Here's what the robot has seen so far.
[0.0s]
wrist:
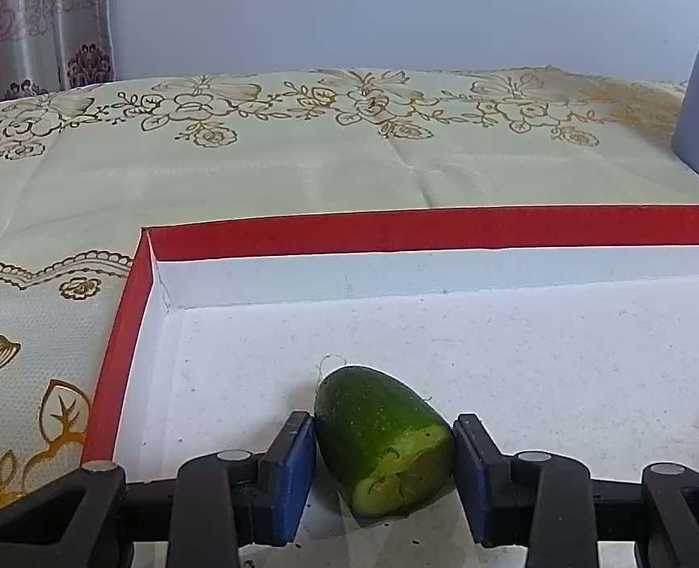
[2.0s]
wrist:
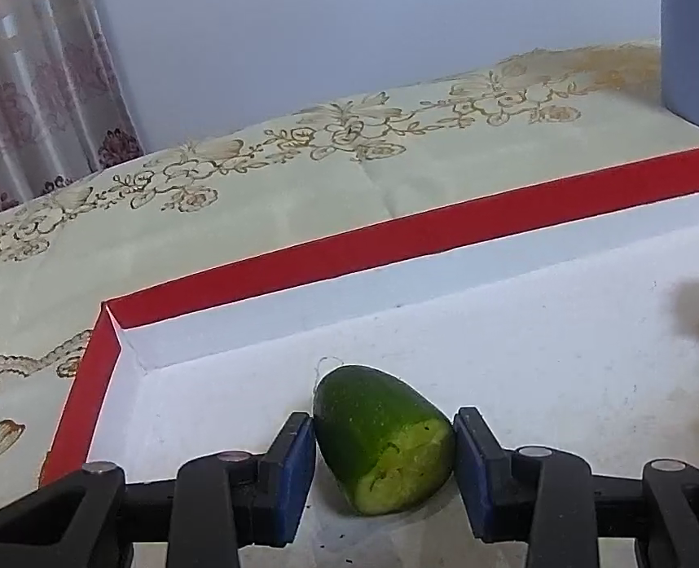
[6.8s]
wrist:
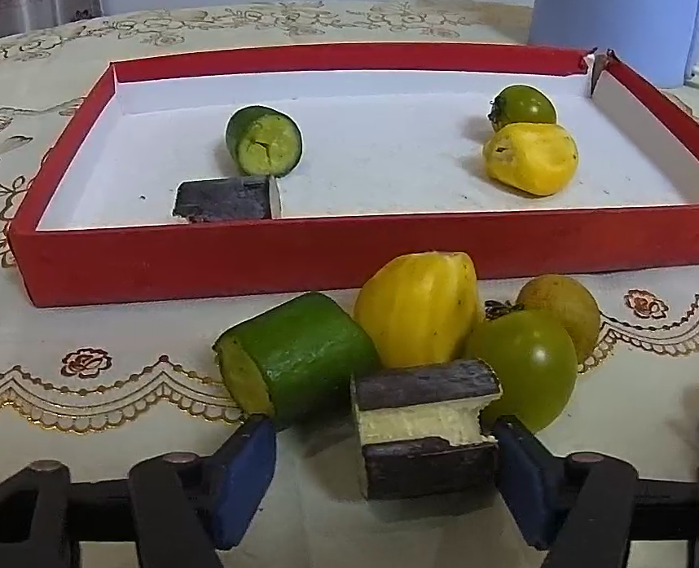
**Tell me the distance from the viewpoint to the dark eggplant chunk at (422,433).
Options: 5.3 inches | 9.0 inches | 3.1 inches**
5.3 inches

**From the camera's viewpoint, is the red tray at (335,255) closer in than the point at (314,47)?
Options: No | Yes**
Yes

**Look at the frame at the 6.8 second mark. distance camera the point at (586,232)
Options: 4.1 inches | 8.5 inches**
8.5 inches

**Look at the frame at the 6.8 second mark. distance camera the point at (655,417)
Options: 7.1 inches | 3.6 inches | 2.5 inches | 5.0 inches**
7.1 inches

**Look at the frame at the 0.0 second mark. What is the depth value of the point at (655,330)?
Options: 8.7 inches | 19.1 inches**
8.7 inches

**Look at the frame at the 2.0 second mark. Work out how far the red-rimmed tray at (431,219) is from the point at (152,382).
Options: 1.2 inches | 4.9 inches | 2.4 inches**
4.9 inches

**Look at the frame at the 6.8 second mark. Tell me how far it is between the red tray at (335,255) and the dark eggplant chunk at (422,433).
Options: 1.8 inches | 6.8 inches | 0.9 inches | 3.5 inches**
3.5 inches

